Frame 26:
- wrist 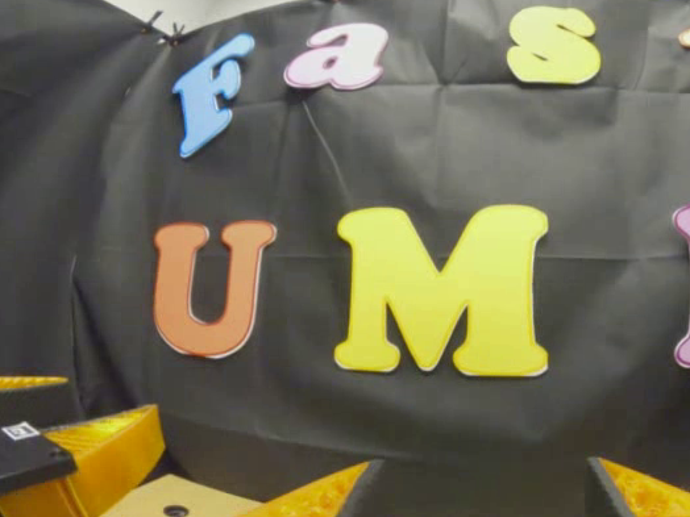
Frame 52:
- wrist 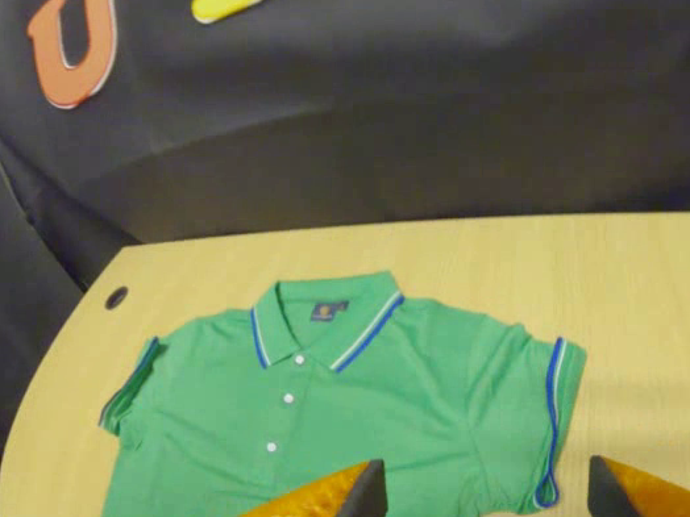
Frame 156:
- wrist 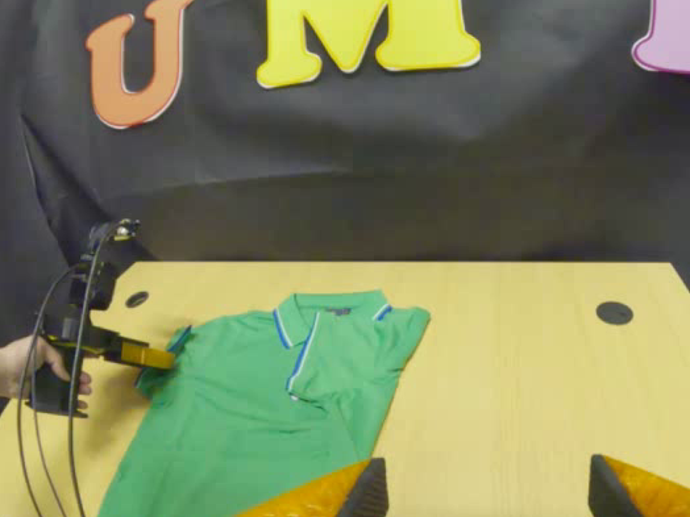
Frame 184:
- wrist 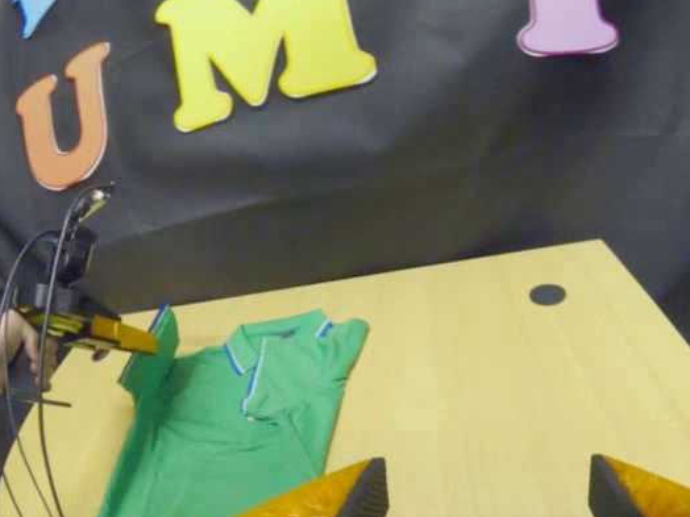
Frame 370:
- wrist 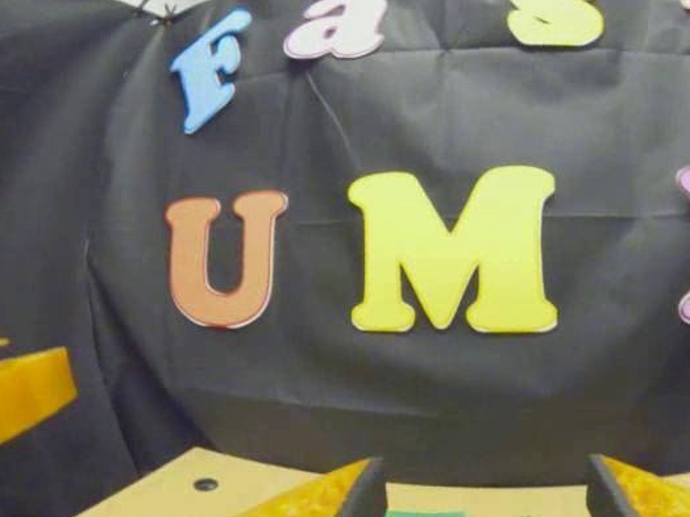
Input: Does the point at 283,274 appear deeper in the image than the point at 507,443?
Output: Yes
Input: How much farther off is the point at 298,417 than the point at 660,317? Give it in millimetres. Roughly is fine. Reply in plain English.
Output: 232 millimetres more distance.
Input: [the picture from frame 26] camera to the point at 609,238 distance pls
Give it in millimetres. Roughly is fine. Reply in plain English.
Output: About 574 millimetres from the camera.
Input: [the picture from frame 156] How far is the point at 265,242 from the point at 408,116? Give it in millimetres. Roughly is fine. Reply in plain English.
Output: 366 millimetres
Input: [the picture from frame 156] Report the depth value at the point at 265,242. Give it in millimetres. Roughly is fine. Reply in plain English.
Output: About 779 millimetres from the camera.
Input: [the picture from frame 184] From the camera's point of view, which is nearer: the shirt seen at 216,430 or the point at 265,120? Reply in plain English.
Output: That would be the shirt seen at 216,430.
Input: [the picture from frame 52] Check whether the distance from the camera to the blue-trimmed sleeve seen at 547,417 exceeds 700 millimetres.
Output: No
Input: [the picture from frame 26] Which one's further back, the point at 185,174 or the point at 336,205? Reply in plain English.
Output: the point at 185,174
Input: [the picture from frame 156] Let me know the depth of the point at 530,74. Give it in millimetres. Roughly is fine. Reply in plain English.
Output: The camera is 485 millimetres from the point at 530,74.
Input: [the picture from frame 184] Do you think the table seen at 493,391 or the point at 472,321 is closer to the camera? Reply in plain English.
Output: That's the table seen at 493,391.
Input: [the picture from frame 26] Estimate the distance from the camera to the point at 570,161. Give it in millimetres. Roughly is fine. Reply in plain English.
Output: Roughly 632 millimetres from the viewpoint.
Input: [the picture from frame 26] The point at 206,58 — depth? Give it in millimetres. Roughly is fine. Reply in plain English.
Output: It's roughly 1028 millimetres from the lens.
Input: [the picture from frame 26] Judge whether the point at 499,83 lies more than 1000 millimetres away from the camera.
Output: No
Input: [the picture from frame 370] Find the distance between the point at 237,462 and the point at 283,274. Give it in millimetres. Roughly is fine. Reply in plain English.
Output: ~458 millimetres
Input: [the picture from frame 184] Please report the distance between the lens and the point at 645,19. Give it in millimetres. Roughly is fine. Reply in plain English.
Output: I'd estimate 416 millimetres.
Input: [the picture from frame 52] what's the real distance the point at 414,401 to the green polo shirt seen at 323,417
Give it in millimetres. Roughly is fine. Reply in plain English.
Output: That's roughly 78 millimetres.
